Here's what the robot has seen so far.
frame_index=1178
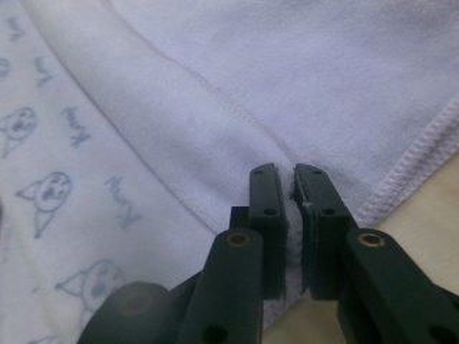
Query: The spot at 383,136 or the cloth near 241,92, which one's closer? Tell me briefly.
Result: Should be the spot at 383,136.
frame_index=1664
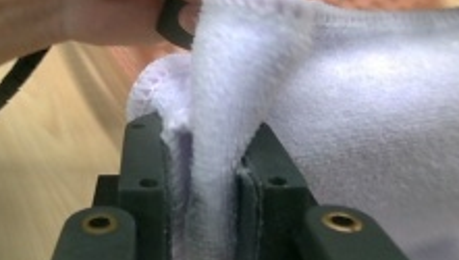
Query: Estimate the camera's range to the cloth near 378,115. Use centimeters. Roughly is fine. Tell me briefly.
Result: The camera is 14 cm from the cloth near 378,115.
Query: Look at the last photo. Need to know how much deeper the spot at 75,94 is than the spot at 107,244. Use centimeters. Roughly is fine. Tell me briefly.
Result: 30 cm farther.
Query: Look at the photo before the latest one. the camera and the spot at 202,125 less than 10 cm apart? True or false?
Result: false
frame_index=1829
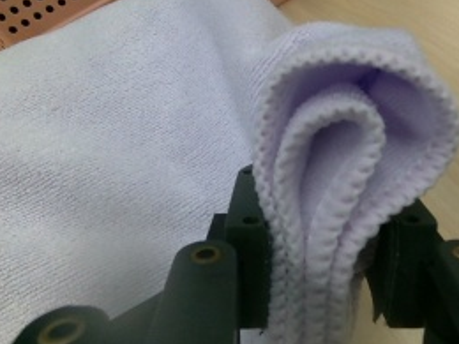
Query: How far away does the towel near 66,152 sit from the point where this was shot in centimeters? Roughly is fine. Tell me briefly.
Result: Close to 16 cm.
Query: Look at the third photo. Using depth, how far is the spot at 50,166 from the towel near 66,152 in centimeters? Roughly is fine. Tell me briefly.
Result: Best guess: 1 cm.
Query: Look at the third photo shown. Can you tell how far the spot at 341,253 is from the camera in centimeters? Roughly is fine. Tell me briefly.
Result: Depth: 8 cm.
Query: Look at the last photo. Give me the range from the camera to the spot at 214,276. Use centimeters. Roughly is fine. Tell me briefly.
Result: It's about 6 cm away.
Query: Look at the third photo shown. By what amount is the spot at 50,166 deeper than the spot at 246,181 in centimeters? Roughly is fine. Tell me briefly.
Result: Estimated 5 cm.
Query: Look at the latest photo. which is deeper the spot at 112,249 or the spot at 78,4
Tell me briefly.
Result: Farther: the spot at 78,4
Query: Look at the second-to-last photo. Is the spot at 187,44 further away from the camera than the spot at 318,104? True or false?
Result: true
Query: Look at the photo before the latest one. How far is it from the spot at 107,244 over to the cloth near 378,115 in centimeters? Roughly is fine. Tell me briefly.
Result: About 10 cm.
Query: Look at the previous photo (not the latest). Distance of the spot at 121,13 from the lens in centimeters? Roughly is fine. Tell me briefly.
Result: 19 cm or so.
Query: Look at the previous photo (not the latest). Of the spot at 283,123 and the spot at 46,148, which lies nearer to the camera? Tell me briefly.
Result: The spot at 283,123 sits closer.
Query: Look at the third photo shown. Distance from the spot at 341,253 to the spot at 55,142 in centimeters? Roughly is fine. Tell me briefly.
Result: My estimate is 13 cm.
